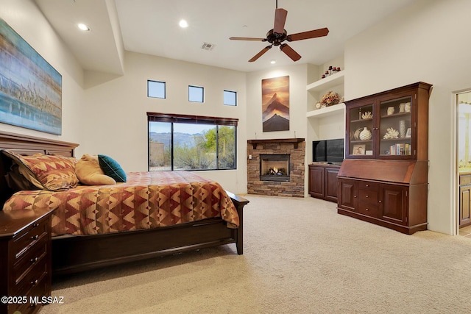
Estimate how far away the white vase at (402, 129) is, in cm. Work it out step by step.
Edges: (402, 120), (402, 138)
True span ≈ 28.8 cm
Apparent span = 138 - 120 = 18 px
Focal length ≈ 220 px
Distance from the camera = focal length * true span / apparent span = 220 * 28.8 / 18 = 352.0 cm
